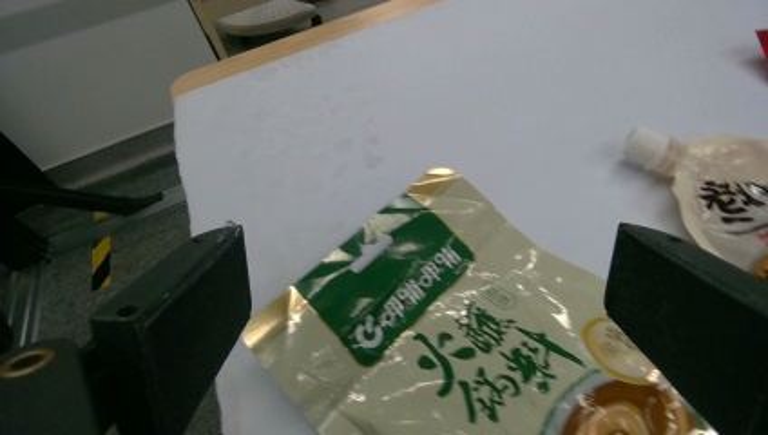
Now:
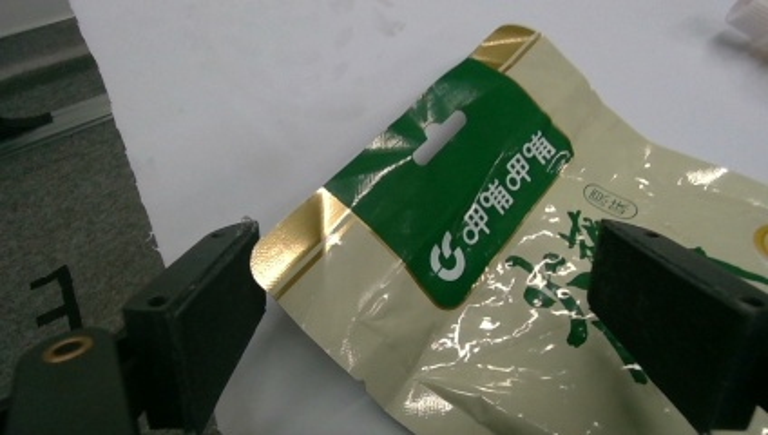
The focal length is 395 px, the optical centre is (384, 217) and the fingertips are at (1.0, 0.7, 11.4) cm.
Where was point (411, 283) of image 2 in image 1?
[341, 348]
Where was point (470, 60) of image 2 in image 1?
[404, 196]
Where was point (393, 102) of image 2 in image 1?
[359, 221]
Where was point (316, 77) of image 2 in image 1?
[317, 200]
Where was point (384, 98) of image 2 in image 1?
[358, 217]
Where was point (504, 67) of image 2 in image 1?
[428, 200]
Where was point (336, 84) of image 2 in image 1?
[329, 205]
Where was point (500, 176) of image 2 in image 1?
[415, 277]
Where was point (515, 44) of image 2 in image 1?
[438, 183]
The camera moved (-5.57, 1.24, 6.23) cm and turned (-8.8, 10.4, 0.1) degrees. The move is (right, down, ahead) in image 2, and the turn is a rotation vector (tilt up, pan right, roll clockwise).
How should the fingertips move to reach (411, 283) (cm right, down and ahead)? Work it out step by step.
Match in image 1: (341, 348)
Lens distortion: small
Without the rotation = (341, 348) rotated by (8.8, -10.4, -0.1) degrees = (269, 287)
Disparity in x = 269 - 411 = -142 px
Pixels from centre = 269 - 384 = -115 px
Depth = (focal length * move right - pixels from centre * move ahead) / disparity = (395 * (-5.57) - (-115) * 6.23) / (-142) = (-2200.15 - (-716.45)) / (-142) = -1483.7 / (-142) = 10.4 cm
Right of the camera = (x - centre x) * depth / focal length = (411 - 384) * 10.4 / 395 = 0.7 cm
Down from the camera = (y - centre y) * depth / focal length = (283 - 217) * 10.4 / 395 = 1.7 cm
Offset = (right, down, depth) - fingertips = (0.7, 1.7, 10.4) - (1.0, 0.7, 11.4) = (-0.3, 1.0, -1.0) cm
Between the fingers? yes
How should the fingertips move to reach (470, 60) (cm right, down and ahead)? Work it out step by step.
Match in image 1: (404, 196)
Lens distortion: small
Without the rotation = (404, 196) rotated by (8.8, -10.4, -0.1) degrees = (331, 134)
Disparity in x = 331 - 470 = -139 px
Pixels from centre = 331 - 384 = -53 px
Depth = (focal length * move right - pixels from centre * move ahead) / disparity = (395 * (-5.57) - (-53) * 6.23) / (-139) = (-2200.15 - (-330.19)) / (-139) = -1869.96 / (-139) = 13.5 cm
Right of the camera = (x - centre x) * depth / focal length = (470 - 384) * 13.5 / 395 = 2.9 cm
Down from the camera = (y - centre y) * depth / focal length = (60 - 217) * 13.5 / 395 = -5.4 cm
Offset = (right, down, depth) - fingertips = (2.9, -5.4, 13.5) - (1.0, 0.7, 11.4) = (1.9, -6.1, 2.1) cm
Between the fingers? no
